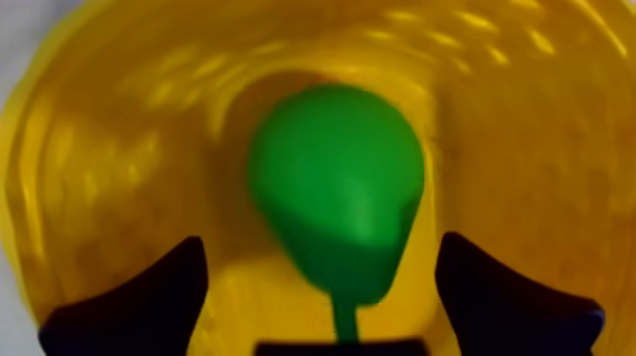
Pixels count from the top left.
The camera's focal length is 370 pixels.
Operator: I'd like the distance from the camera to pixel (433, 228). No need to be exact.
Robot: Looking through the camera, pixel (433, 228) is about 0.18m away.
Operator: What's the z-distance of pixel (418, 247) from the camera? No need to be exact.
Robot: The camera sees pixel (418, 247) at a depth of 0.18m.
Operator: Pixel (481, 161) — depth? No need to be exact.
Robot: Pixel (481, 161) appears at a camera distance of 0.16m.
Operator: Distance between pixel (481, 161) and pixel (433, 228) please
No need to be exact.
Robot: The vector from pixel (481, 161) to pixel (433, 228) has a length of 0.04m.
